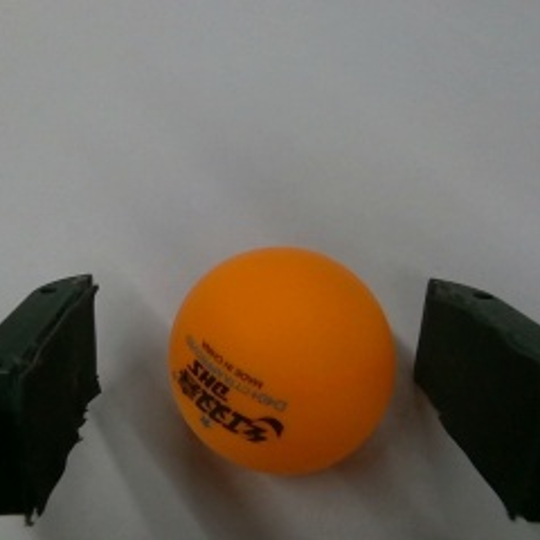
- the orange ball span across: 37 millimetres
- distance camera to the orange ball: 73 millimetres
